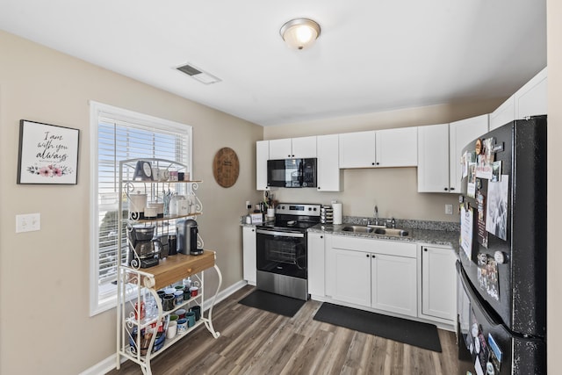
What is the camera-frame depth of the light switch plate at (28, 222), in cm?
162.3
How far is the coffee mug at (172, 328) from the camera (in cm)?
221.7
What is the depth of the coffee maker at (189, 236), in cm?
233.0
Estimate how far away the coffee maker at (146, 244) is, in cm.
197.9
